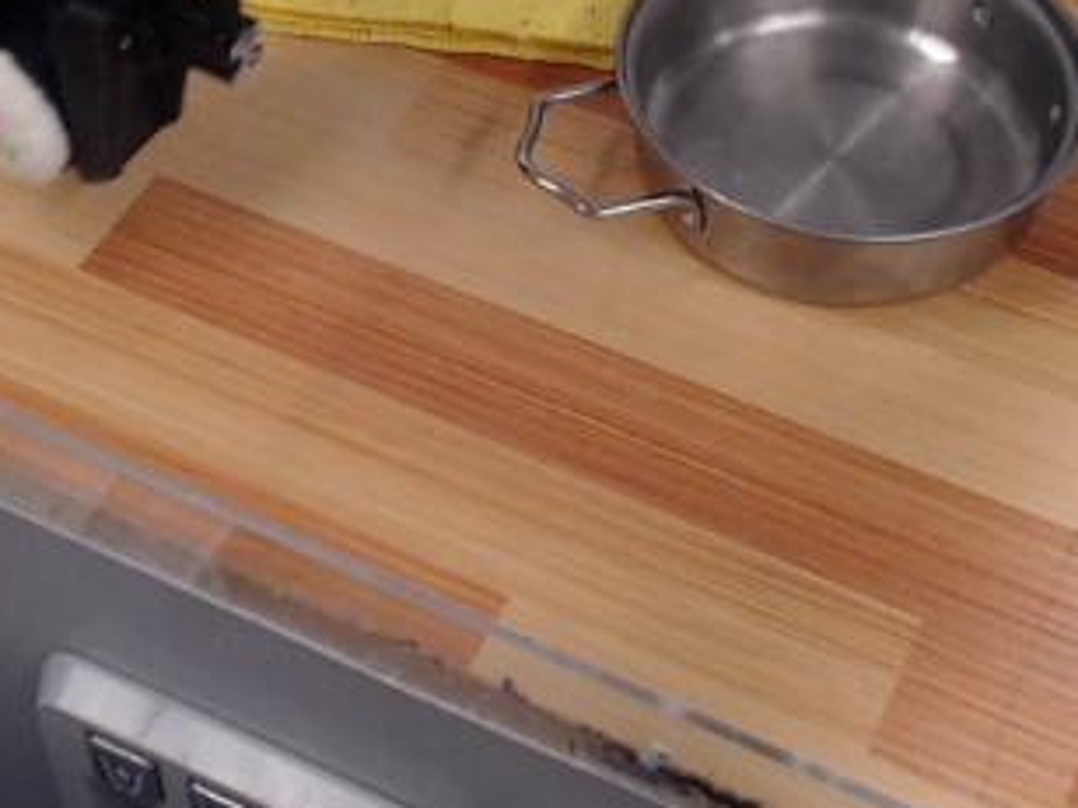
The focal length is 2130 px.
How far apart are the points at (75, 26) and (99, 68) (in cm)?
1.0
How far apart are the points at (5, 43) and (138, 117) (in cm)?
4.0
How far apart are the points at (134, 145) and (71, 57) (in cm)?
3.4
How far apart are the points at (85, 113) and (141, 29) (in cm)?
2.5
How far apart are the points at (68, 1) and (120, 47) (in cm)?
1.4
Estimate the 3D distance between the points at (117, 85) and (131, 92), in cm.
0.4
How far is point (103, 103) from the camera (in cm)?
41.8
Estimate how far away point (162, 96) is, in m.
0.445
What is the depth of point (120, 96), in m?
0.415
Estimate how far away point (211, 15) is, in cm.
40.2
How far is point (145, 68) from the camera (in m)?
0.416
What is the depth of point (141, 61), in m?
0.414
